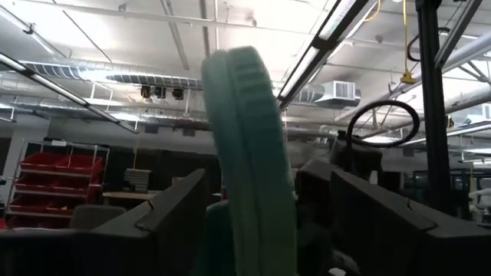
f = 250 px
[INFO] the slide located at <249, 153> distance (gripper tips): 3.1 centimeters
